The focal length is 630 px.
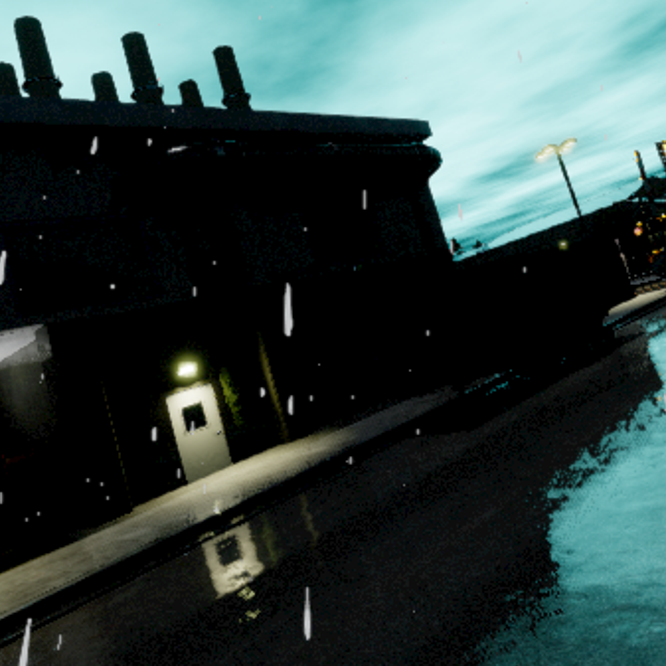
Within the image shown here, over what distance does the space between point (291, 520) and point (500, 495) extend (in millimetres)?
3994

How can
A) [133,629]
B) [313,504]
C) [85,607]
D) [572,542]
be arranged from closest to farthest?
[572,542] → [133,629] → [85,607] → [313,504]

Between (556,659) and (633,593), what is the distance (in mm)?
1061

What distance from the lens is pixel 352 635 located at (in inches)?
261

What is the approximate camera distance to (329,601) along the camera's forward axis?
7634 mm

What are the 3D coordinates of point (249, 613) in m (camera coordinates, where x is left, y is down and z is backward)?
(0.98, 3.27, -8.04)

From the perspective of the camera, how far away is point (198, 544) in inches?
471

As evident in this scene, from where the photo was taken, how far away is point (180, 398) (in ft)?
59.4

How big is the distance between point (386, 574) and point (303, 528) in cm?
328

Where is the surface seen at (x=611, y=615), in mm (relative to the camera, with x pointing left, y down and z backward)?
(-2289, 2270, -5496)

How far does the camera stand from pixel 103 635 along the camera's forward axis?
8.91 m

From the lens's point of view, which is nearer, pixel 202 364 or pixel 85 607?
pixel 85 607

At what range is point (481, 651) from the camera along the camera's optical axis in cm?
561

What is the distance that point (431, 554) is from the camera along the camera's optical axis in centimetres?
806

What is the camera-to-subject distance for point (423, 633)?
6.21 m

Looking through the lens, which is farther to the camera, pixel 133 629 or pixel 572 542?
pixel 133 629

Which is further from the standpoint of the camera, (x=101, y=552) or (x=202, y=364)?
(x=202, y=364)

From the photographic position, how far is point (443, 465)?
12.2m

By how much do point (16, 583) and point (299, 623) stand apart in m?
7.42

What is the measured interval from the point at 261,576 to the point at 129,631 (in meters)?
1.78

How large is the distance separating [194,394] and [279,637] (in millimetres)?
11861

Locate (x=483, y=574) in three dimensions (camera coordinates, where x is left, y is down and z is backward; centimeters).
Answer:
(-159, 249, -705)

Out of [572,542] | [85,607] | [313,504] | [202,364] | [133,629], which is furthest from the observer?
[202,364]
